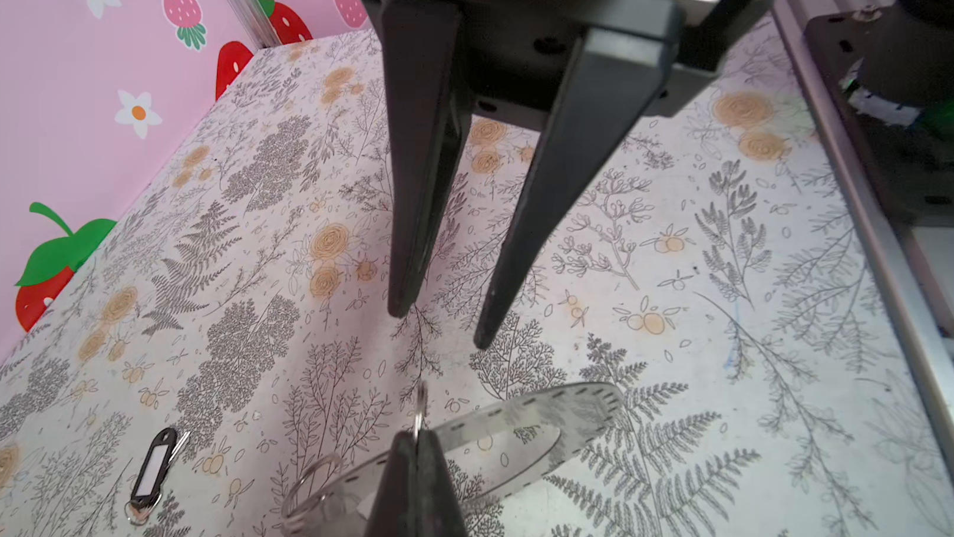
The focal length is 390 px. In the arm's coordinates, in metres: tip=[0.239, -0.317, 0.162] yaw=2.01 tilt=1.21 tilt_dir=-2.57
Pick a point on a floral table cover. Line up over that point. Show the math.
Floral table cover: pixel (699, 292)
Spot straight below the gripper: (517, 529)
Error right in the picture ≈ 0.130 m
Error up in the picture ≈ 0.106 m
Picture right, in the arm's axes = (cos(yaw), sin(yaw)) = (cos(2.01), sin(2.01)) = (-0.425, 0.905)
Picture up, in the arm's axes = (-sin(yaw), cos(yaw)) = (-0.905, -0.425)
Move = error right × picture right + error up × picture up = 0.130 × (-0.425, 0.905) + 0.106 × (-0.905, -0.425) = (-0.151, 0.073) m
Goal = tip + move = (0.239, -0.317) + (-0.151, 0.073) = (0.088, -0.244) m
Length of the move = √((-0.151)² + 0.073²) = 0.168 m
Lined up before moving (within 0.02 m)? 0.168 ≥ 0.02, so no
